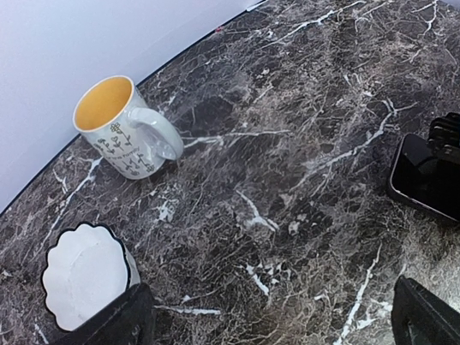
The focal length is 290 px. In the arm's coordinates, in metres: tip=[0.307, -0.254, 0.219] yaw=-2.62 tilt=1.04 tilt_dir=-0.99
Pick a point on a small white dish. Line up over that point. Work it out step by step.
Small white dish: at (92, 269)
Spot straight below the gripper: (296, 319)
Error right in the picture ≈ -0.249 m
Error up in the picture ≈ 0.043 m
Picture right, in the arm's axes = (cos(yaw), sin(yaw)) = (cos(-2.62), sin(-2.62)) = (-0.867, -0.498)
Picture up, in the arm's axes = (-sin(yaw), cos(yaw)) = (0.498, -0.867)
Move = error right * picture right + error up * picture up = -0.249 * (-0.867, -0.498) + 0.043 * (0.498, -0.867) = (0.237, 0.087) m
Goal = tip + move = (0.307, -0.254) + (0.237, 0.087) = (0.544, -0.167) m
Distance to move = sqrt(0.237^2 + 0.087^2) = 0.252 m
Already lined up (within 0.02 m)? 0.252 >= 0.02, so no
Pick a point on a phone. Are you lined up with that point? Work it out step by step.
Phone: at (444, 188)
Spot straight below the gripper: (296, 319)
Error right in the picture ≈ 0.179 m
Error up in the picture ≈ 0.120 m
Picture right, in the arm's axes = (cos(yaw), sin(yaw)) = (cos(-2.62), sin(-2.62)) = (-0.867, -0.498)
Picture up, in the arm's axes = (-sin(yaw), cos(yaw)) = (0.498, -0.867)
Move = error right * picture right + error up * picture up = 0.179 * (-0.867, -0.498) + 0.120 * (0.498, -0.867) = (-0.095, -0.193) m
Goal = tip + move = (0.307, -0.254) + (-0.095, -0.193) = (0.212, -0.447) m
Distance to move = sqrt((-0.095)^2 + (-0.193)^2) = 0.215 m
Lined up (within 0.02 m)? 0.215 >= 0.02, so no
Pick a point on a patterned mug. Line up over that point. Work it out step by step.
Patterned mug: at (135, 139)
Spot straight below the gripper: (296, 319)
Error right in the picture ≈ -0.170 m
Error up in the picture ≈ 0.183 m
Picture right, in the arm's axes = (cos(yaw), sin(yaw)) = (cos(-2.62), sin(-2.62)) = (-0.867, -0.498)
Picture up, in the arm's axes = (-sin(yaw), cos(yaw)) = (0.498, -0.867)
Move = error right * picture right + error up * picture up = -0.170 * (-0.867, -0.498) + 0.183 * (0.498, -0.867) = (0.239, -0.074) m
Goal = tip + move = (0.307, -0.254) + (0.239, -0.074) = (0.546, -0.328) m
Distance to move = sqrt(0.239^2 + (-0.074)^2) = 0.250 m
Already lined up (within 0.02 m)? 0.250 >= 0.02, so no
